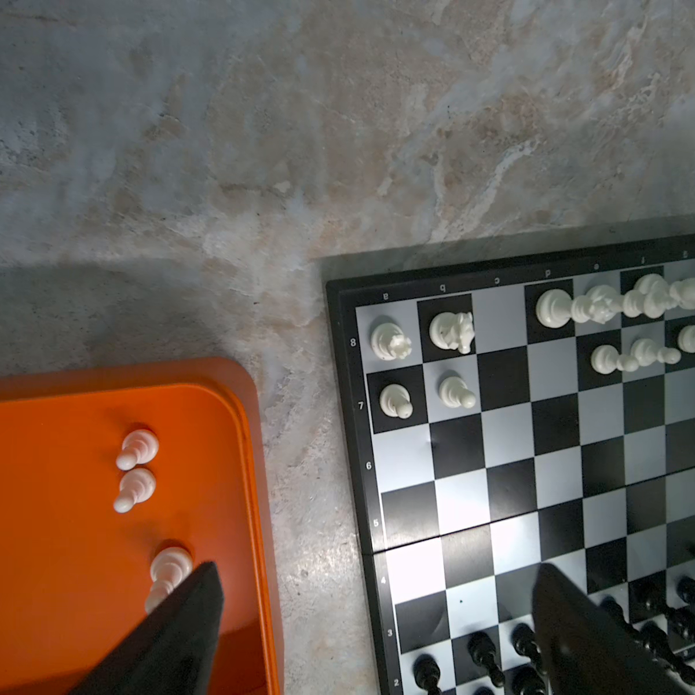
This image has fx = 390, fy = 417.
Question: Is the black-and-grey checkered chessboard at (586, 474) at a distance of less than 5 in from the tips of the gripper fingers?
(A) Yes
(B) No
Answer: (B) No

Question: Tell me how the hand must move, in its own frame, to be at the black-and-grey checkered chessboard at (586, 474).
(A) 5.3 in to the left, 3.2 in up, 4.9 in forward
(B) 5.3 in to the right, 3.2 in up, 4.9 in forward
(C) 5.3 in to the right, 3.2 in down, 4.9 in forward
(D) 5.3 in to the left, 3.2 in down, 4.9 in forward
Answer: (C) 5.3 in to the right, 3.2 in down, 4.9 in forward

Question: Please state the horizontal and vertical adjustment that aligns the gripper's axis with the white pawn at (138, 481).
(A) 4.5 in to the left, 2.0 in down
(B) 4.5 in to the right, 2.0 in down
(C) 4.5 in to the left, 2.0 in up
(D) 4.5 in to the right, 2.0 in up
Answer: (A) 4.5 in to the left, 2.0 in down

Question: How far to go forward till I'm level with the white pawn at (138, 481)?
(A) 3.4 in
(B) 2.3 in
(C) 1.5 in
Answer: (A) 3.4 in

